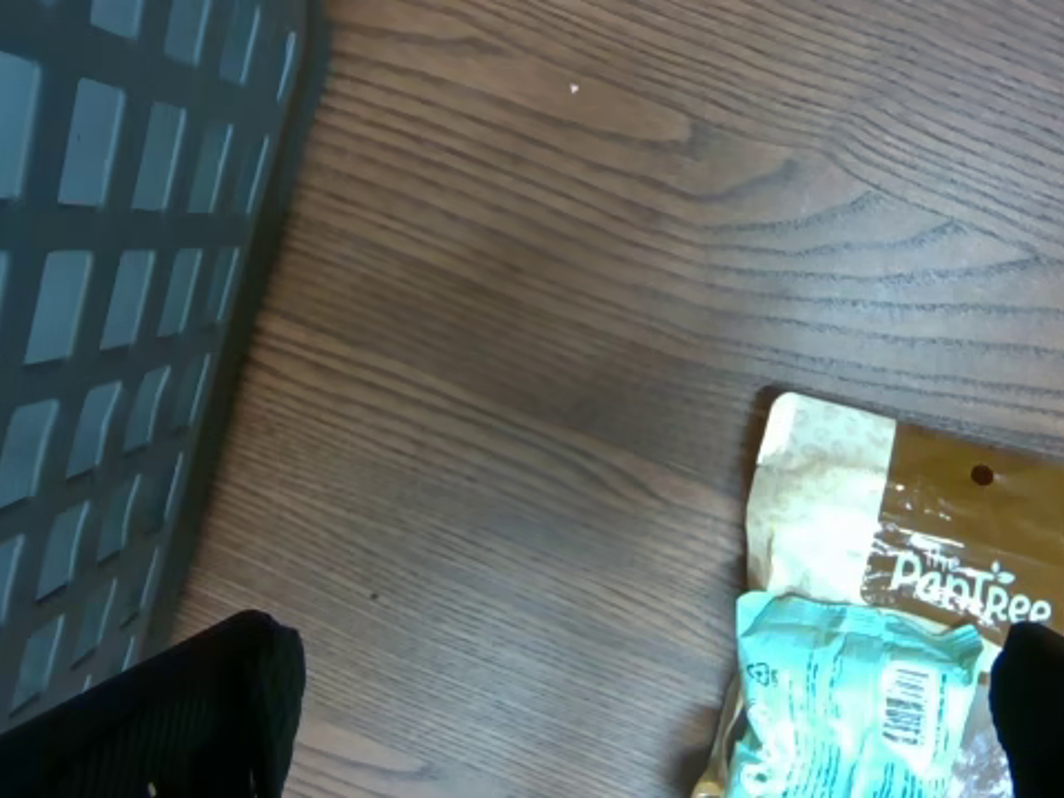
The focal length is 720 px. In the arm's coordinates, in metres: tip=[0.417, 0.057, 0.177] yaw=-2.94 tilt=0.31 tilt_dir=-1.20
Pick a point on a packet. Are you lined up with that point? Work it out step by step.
Packet: pixel (858, 679)
Where the gripper would land: (659, 417)
Gap right in the image ≈ 0.068 m
Gap up in the image ≈ -0.077 m
Image right, in the arm's axes = (cos(yaw), sin(yaw)) = (cos(-2.94), sin(-2.94)) = (-0.980, -0.200)
Image up, in the arm's axes = (-sin(yaw), cos(yaw)) = (0.200, -0.980)
Move = gap right · image right + gap up · image up = 0.068 · (-0.980, -0.200) + (-0.077) · (0.200, -0.980) = (-0.082, 0.062) m
Target = tip + move = (0.417, 0.057) + (-0.082, 0.062) = (0.335, 0.119) m
Length of the move = √((-0.082)² + 0.062²) = 0.103 m
Lined up (within 0.02 m)? 0.103 ≥ 0.02, so no
